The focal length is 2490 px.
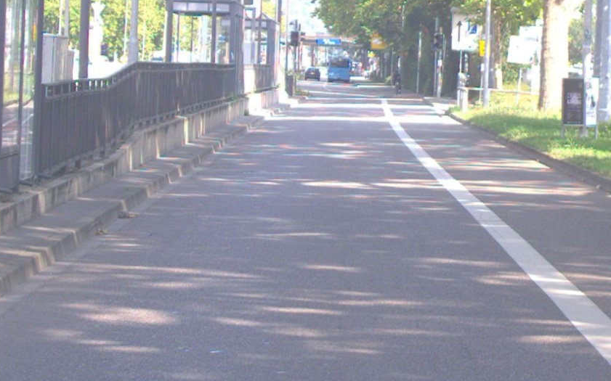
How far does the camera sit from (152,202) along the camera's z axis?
25.9m

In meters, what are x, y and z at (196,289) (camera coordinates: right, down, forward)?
(-0.72, 0.65, 16.39)

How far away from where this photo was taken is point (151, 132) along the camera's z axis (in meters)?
32.9

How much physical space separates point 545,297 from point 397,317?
5.34 ft

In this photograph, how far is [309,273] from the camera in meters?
17.8

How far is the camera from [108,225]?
21.4 metres

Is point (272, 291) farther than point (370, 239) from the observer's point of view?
No

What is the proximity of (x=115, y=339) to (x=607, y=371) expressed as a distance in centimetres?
278

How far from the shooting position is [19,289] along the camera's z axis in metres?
15.9

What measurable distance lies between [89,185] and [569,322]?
34.0 ft

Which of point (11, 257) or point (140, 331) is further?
point (11, 257)

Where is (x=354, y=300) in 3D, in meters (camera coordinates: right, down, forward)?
(0.30, 0.68, 15.59)

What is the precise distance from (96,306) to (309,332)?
1.94 metres

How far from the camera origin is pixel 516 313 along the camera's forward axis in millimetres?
15036

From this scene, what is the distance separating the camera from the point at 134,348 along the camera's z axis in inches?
517

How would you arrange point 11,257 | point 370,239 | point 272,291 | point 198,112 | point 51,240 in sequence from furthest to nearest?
point 198,112 → point 370,239 → point 51,240 → point 11,257 → point 272,291

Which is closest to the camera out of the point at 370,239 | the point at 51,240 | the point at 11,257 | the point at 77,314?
the point at 77,314

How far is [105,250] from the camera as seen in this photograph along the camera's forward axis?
19782mm

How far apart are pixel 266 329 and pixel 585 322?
195cm

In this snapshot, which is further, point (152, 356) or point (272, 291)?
point (272, 291)

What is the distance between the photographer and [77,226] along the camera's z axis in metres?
20.6

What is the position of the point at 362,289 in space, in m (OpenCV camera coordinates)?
(0.38, 0.65, 16.55)

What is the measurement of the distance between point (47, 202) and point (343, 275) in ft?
14.6
